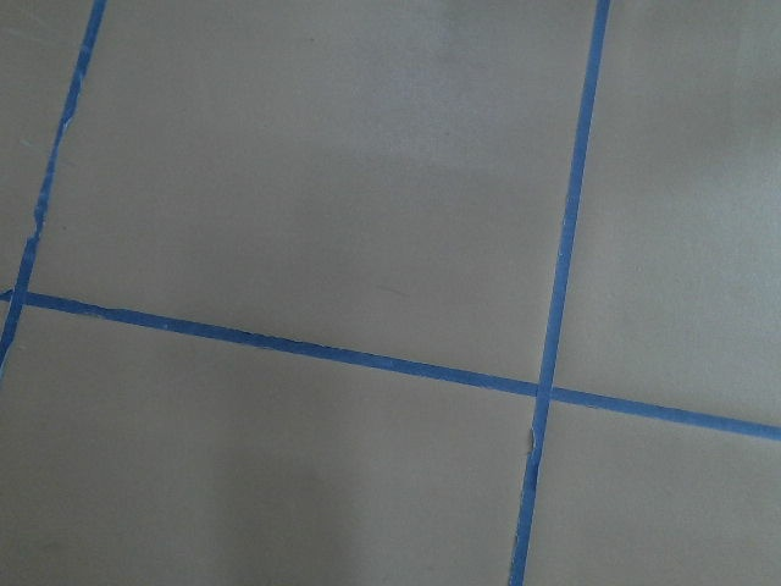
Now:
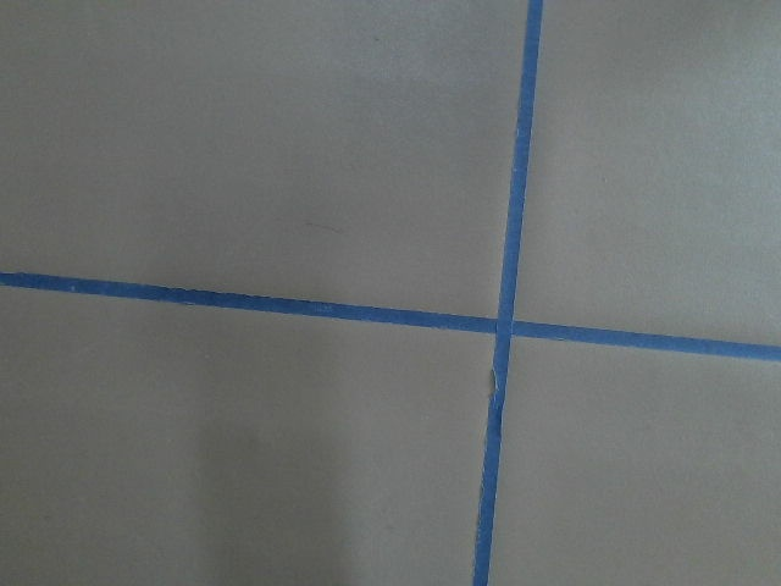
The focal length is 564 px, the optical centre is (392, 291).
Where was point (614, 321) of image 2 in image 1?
[641, 394]
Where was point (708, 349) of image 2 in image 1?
[724, 426]
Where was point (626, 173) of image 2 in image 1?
[657, 265]
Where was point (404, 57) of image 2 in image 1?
[470, 150]
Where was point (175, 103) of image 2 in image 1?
[270, 172]
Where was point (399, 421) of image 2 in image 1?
[445, 470]
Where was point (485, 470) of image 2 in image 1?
[519, 522]
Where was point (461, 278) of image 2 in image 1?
[508, 345]
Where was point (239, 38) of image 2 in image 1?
[330, 122]
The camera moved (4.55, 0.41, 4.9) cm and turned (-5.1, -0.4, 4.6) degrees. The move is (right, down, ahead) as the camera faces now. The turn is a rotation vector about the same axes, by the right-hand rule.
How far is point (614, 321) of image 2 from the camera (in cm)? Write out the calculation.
Match in image 1: (641, 394)
Lens distortion: small
With the camera's turn undone = (641, 394) rotated by (5.1, 0.4, -4.6) degrees = (648, 323)
Disparity in x = 648 - 614 = 34 px
Pixels from centre = 648 - 392 = 256 px
Depth = (focal length · move right - pixels from centre · move ahead) / disparity = (564 · 4.55 - 256 · 4.9) / 34 = (2566.2 - 1254.4) / 34 = 1311.8 / 34 = 38.6 cm
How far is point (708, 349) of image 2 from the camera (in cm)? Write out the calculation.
Match in image 1: (724, 426)
Lens distortion: small
With the camera's turn undone = (724, 426) rotated by (5.1, 0.4, -4.6) degrees = (732, 348)
Disparity in x = 732 - 708 = 24 px
Pixels from centre = 732 - 392 = 340 px
Depth = (focal length · move right - pixels from centre · move ahead) / disparity = (564 · 4.55 - 340 · 4.9) / 24 = (2566.2 - 1666) / 24 = 900.2 / 24 = 37.5 cm
